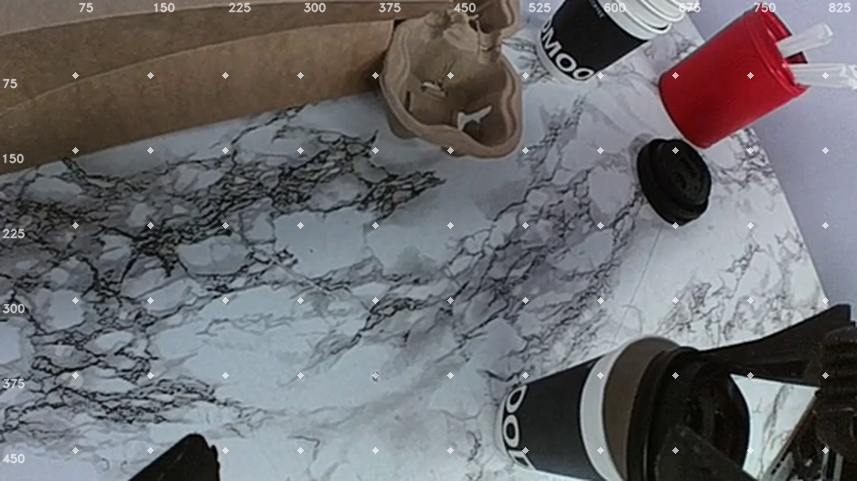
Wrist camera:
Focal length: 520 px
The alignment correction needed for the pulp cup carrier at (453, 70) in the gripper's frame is 1.5 centimetres right and 1.3 centimetres up.
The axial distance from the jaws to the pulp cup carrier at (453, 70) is 32.5 centimetres.
